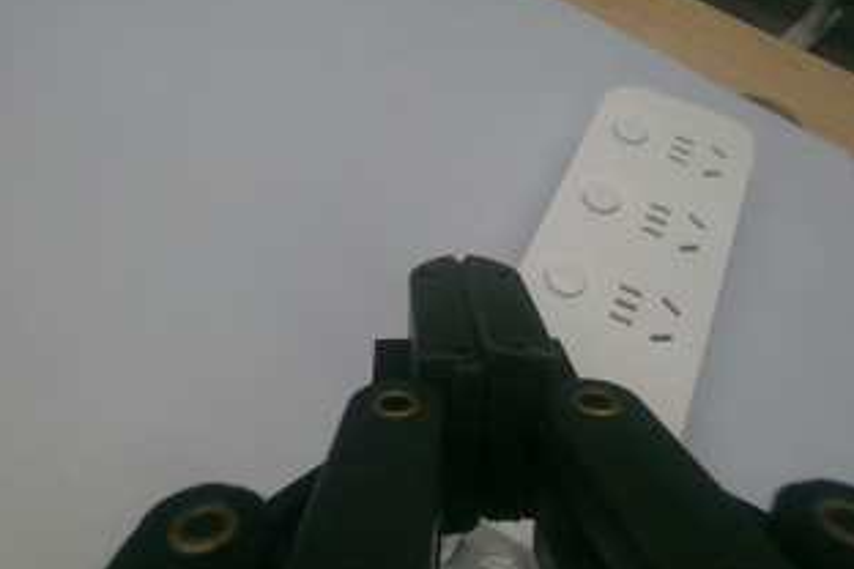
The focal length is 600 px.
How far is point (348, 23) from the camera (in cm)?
32.9
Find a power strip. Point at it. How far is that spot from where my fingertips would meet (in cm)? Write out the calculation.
Where the fingertips would meet: pixel (443, 302), depth ≈ 11.2 cm
Power strip: pixel (625, 263), depth ≈ 21.1 cm
Forward = object depth − fingertip depth = 21.1 − 11.2 = 9.9 cm
Right of the fingertips ≈ 7.3 cm
Down from the fingertips ≈ -0.8 cm
Distance = √(forward² + right² + down²) = √(9.9² + 7.3² + (-0.8)²) = 12.3 cm
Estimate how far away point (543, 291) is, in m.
0.204
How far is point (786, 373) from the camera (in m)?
0.224
